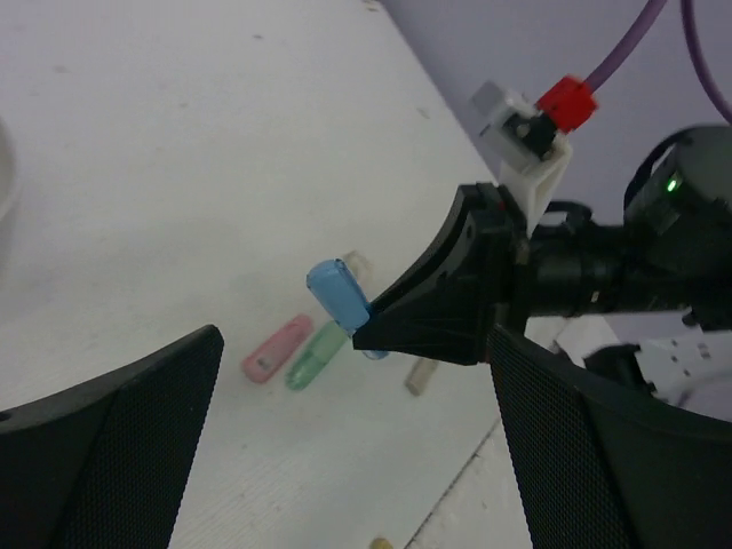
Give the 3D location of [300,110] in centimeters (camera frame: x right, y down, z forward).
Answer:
(-9.6, -21.9, 58.1)

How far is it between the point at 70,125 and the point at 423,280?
1.132ft

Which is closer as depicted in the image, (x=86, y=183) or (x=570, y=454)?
(x=570, y=454)

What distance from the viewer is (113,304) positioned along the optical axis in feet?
1.138

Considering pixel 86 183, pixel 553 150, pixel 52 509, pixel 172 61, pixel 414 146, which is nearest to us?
pixel 52 509

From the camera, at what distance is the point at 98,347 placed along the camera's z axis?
0.329m

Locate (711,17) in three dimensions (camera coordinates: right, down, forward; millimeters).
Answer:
(471, -362, 615)

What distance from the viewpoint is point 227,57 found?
54.1cm

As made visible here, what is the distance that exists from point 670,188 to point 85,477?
0.253 m

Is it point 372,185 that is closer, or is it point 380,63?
point 372,185

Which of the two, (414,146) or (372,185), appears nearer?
(372,185)

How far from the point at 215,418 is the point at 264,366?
0.188 ft

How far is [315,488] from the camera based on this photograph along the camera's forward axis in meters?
0.381

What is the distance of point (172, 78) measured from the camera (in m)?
0.477

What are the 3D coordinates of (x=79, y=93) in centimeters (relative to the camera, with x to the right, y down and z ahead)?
(-27.0, -17.0, 40.5)

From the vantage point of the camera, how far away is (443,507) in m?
0.445

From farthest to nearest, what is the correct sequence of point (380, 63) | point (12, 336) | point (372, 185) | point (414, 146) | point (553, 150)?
point (380, 63), point (414, 146), point (372, 185), point (12, 336), point (553, 150)

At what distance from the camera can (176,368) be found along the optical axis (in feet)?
0.385

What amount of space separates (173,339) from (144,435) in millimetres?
286

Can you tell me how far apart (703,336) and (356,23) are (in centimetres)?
70.3

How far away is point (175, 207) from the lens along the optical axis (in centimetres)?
41.5

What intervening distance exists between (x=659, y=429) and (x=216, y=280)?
1.278 feet

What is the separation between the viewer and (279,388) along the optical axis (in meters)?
0.401
